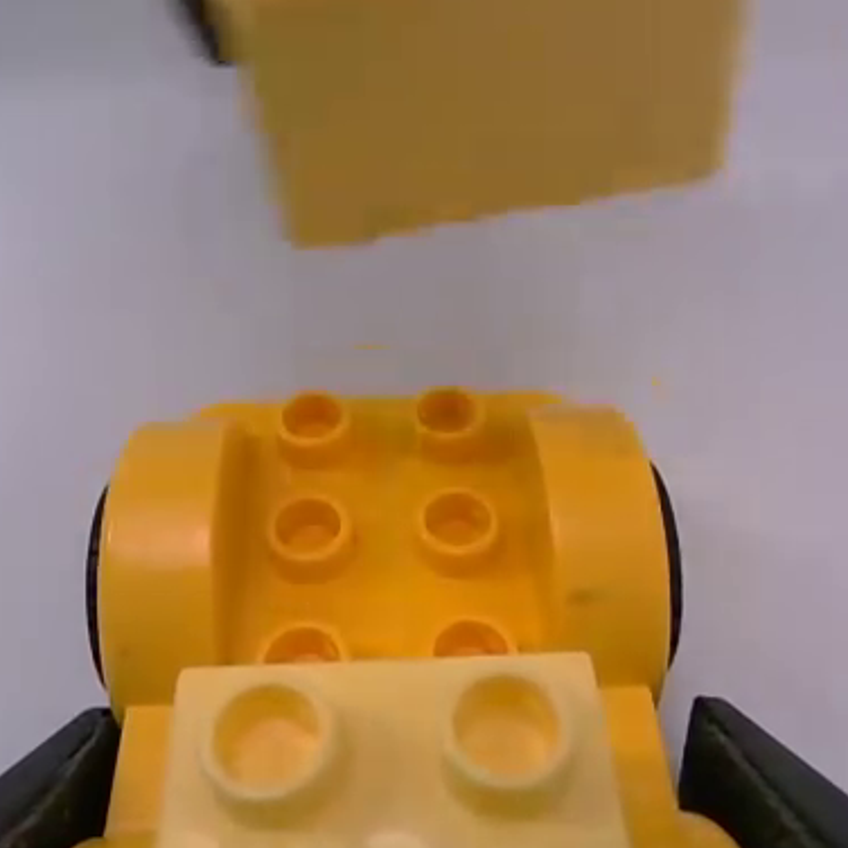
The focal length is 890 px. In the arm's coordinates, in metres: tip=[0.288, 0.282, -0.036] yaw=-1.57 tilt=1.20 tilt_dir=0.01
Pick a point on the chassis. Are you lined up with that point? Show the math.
Chassis: at (165, 560)
Going straight down, the gripper lands at: (408, 756)
Error right in the image ≈ -0.022 m
Error up in the image ≈ 0.008 m
Image right, in the arm's axes = (cos(yaw), sin(yaw)) = (cos(-1.57), sin(-1.57)) = (0.001, -1.000)
Image up, in the arm's axes = (-sin(yaw), cos(yaw)) = (1.000, 0.001)
Move = error right * image right + error up * image up = -0.022 * (0.001, -1.000) + 0.008 * (1.000, 0.001) = (0.008, 0.022) m
Goal = tip + move = (0.288, 0.282) + (0.008, 0.022) = (0.296, 0.304) m
Distance to move = sqrt(0.008^2 + 0.022^2) = 0.023 m
Lined up (within 0.02 m)? 0.023 >= 0.02, so no
